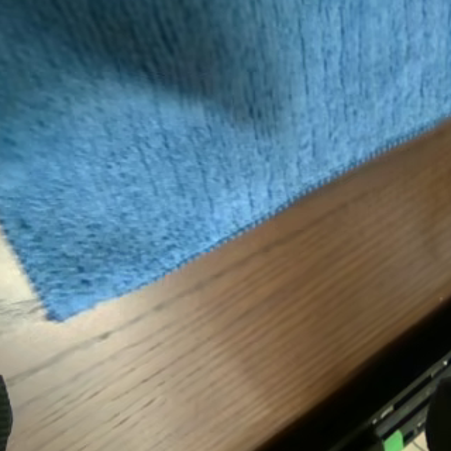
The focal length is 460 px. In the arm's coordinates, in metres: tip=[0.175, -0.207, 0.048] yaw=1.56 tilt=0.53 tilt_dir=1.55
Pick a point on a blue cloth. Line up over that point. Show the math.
Blue cloth: at (151, 106)
Going straight down, the gripper lands at: (123, 285)
Error right in the picture ≈ 0.012 m
Error up in the picture ≈ 0.050 m
Picture right, in the arm's axes = (cos(yaw), sin(yaw)) = (cos(1.56), sin(1.56)) = (0.011, 1.000)
Picture up, in the arm's axes = (-sin(yaw), cos(yaw)) = (-1.000, 0.011)
Move = error right × picture right + error up × picture up = 0.012 × (0.011, 1.000) + 0.050 × (-1.000, 0.011) = (-0.050, 0.013) m
New position = tip + move = (0.175, -0.207) + (-0.050, 0.013) = (0.125, -0.194) m
Distance to move = √((-0.050)² + 0.013²) = 0.052 m
Lined up before the move (within 0.02 m)? 0.052 ≥ 0.02, so no
